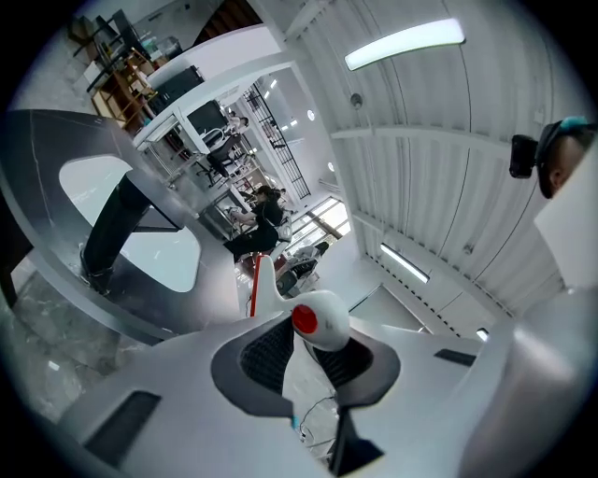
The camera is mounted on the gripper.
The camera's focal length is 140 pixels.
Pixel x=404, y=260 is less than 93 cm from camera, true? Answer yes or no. No
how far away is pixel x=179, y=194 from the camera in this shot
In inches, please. 69.7 in, roughly.
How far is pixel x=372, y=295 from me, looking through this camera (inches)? 150.7 in, roughly.
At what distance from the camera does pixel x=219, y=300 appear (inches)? I'd say 15.0 in.
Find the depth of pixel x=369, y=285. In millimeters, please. Roughly 3976 mm.
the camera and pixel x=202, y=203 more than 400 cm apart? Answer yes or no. No
